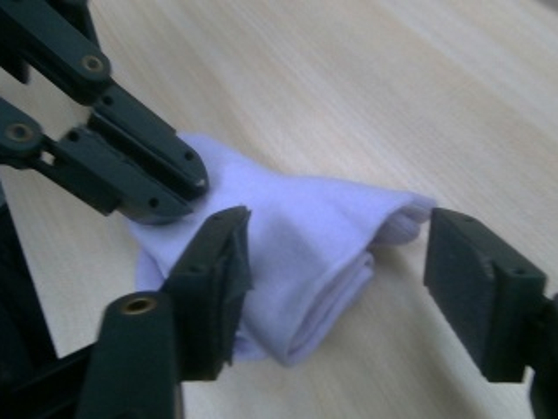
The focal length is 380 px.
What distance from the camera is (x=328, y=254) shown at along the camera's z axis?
3.51 inches

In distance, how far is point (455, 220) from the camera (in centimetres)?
8.2

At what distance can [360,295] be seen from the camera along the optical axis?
126 millimetres

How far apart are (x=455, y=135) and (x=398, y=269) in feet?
0.18

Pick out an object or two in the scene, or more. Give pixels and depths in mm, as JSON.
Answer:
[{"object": "sock", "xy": [318, 254], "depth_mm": 90}]

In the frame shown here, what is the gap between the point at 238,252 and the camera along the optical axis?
0.08 m

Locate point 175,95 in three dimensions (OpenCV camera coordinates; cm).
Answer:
(-4.8, -5.3, 17.9)

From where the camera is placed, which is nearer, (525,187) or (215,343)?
(215,343)

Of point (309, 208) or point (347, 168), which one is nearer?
point (309, 208)

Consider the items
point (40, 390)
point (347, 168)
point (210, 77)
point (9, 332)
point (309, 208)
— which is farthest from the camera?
point (9, 332)

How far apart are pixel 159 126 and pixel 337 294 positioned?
75mm

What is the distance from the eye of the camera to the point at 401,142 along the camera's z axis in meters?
0.14

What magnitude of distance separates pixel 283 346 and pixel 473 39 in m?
0.14

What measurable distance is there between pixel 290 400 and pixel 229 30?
0.17 m

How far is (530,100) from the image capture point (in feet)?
0.45

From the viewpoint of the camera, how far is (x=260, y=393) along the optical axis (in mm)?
122

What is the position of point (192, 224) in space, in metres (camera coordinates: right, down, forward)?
(-0.024, 0.004, 0.110)

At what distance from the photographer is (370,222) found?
0.09 meters
